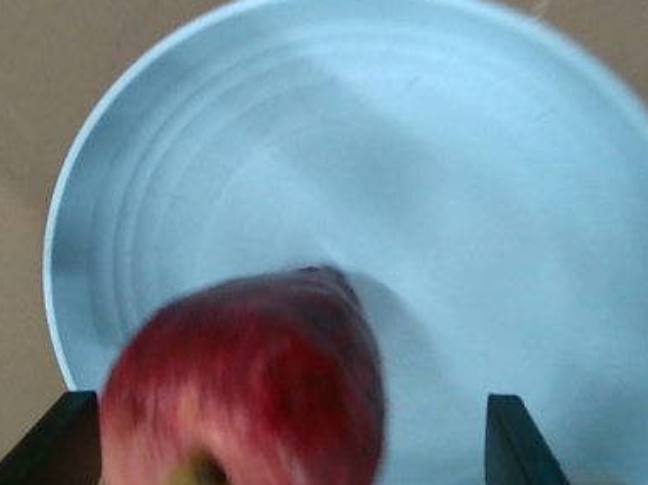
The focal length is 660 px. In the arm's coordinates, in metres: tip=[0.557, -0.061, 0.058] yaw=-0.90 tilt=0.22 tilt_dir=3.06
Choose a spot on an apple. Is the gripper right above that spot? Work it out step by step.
Apple: pixel (247, 446)
Going straight down, the gripper lands at: (292, 432)
Gap right in the image ≈ -0.006 m
Gap up in the image ≈ 0.009 m, after correcting for the viewing angle (in raw pixels, the point is below the landing spot)
Image right, in the arm's axes = (cos(yaw), sin(yaw)) = (cos(-0.90), sin(-0.90)) = (0.622, -0.783)
Image up, in the arm's axes = (-sin(yaw), cos(yaw)) = (0.783, 0.622)
Move = gap right × image right + gap up × image up = -0.006 × (0.622, -0.783) + 0.009 × (0.783, 0.622) = (0.003, 0.010) m
Goal = tip + move = (0.557, -0.061) + (0.003, 0.010) = (0.560, -0.051) m
Distance to move = √(0.003² + 0.010²) = 0.010 m
Lined up (within 0.02 m)? 0.010 < 0.02, so yes
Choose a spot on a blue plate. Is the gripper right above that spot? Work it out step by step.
Blue plate: pixel (464, 195)
Going straight down, the gripper lands at: (292, 432)
Gap right in the image ≈ 0.043 m
Gap up in the image ≈ 0.048 m
Image right, in the arm's axes = (cos(yaw), sin(yaw)) = (cos(-0.90), sin(-0.90)) = (0.622, -0.783)
Image up, in the arm's axes = (-sin(yaw), cos(yaw)) = (0.783, 0.622)
Move = gap right × image right + gap up × image up = 0.043 × (0.622, -0.783) + 0.048 × (0.783, 0.622) = (0.064, -0.004) m
Goal = tip + move = (0.557, -0.061) + (0.064, -0.004) = (0.621, -0.065) m
Distance to move = √(0.064² + (-0.004)²) = 0.064 m
Lined up (within 0.02 m)? 0.064 ≥ 0.02, so no
